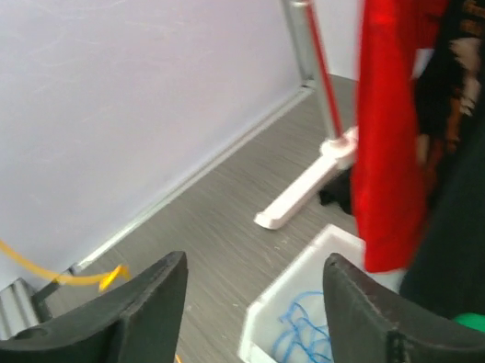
Does the white bin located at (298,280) appear on the right-hand side relative to the gripper?
A: Yes
B: No
A
Forward distance along the tool axis, fingertips to the white bin?
A: 32 centimeters
B: 15 centimeters
C: 22 centimeters
B
